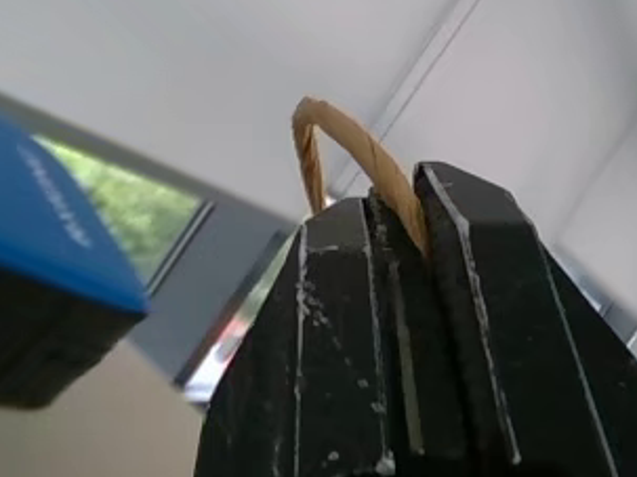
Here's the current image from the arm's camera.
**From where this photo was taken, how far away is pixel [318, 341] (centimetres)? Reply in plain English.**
The distance from the camera to pixel [318, 341] is 6.5 centimetres.

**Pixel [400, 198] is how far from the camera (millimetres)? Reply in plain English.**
The camera sees pixel [400, 198] at a depth of 83 millimetres.

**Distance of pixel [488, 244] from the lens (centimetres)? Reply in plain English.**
The range from the camera to pixel [488, 244] is 7.2 centimetres.

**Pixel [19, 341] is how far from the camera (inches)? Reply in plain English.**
From the lens, pixel [19, 341] is about 18.8 inches away.

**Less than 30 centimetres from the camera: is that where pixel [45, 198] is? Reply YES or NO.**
NO

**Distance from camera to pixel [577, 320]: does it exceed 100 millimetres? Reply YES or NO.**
NO

